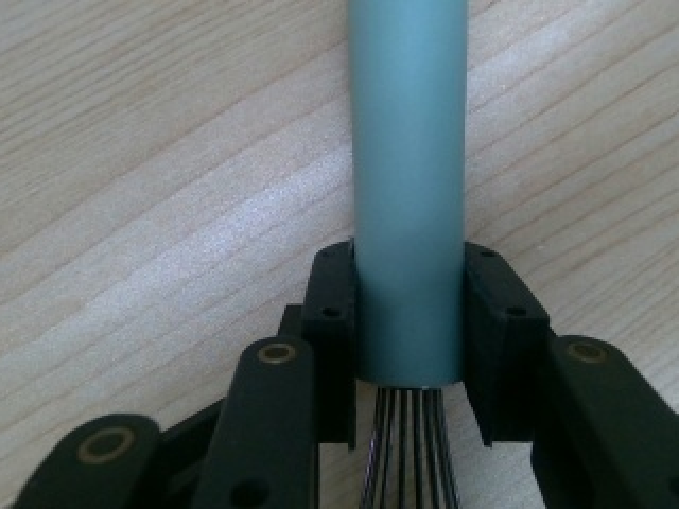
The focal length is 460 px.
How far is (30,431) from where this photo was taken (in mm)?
116

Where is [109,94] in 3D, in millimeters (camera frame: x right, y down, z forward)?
(-56, -39, 113)

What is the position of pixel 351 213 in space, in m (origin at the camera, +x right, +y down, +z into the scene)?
(0.003, -0.010, 0.112)

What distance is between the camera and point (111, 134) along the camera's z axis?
0.114 metres

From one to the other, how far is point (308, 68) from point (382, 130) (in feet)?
0.145

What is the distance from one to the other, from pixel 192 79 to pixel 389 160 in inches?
2.45

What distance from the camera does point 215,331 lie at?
11.4cm

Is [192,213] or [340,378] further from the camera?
[192,213]

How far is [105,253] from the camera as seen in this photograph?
11.4 cm

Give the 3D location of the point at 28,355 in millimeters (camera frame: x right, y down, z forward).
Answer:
(-77, 25, 116)

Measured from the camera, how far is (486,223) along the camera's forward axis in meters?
0.110

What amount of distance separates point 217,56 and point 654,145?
4.24 inches

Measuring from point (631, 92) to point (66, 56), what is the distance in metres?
0.137

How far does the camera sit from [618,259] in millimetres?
109

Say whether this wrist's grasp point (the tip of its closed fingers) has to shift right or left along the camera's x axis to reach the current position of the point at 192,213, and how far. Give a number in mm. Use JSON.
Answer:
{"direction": "left", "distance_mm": 50}

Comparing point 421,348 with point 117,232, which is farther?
point 117,232

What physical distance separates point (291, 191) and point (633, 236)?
0.274 ft

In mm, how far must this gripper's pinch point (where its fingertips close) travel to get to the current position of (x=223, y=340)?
44

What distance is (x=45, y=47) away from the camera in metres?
0.114

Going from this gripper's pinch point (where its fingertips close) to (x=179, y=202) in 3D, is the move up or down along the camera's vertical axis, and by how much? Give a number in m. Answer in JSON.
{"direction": "up", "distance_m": 0.020}

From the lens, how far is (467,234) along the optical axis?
11.0 centimetres

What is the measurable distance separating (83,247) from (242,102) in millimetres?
53

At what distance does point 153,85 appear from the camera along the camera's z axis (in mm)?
113

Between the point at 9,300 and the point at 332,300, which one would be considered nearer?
the point at 332,300

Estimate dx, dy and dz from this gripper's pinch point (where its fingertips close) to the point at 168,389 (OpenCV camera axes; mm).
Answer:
(-56, 26, 2)
